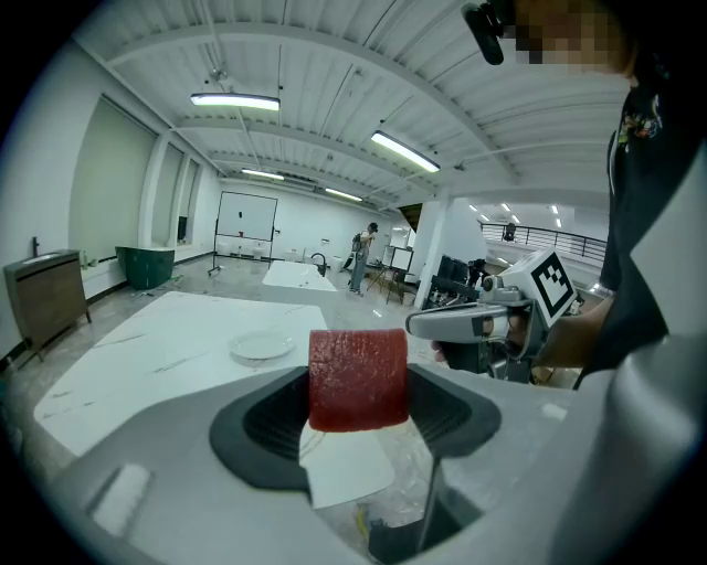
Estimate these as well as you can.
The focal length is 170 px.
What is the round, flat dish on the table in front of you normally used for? It is normally used for serving or holding food.
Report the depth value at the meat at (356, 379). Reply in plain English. Looks like 0.10 m.
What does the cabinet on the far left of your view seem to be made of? Brown wood
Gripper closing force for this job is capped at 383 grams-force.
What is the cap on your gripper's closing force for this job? 383 grams-force
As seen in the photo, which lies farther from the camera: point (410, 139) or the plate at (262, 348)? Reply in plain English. Point (410, 139) is further away.
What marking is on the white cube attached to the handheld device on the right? A black-and-white square fiducial code
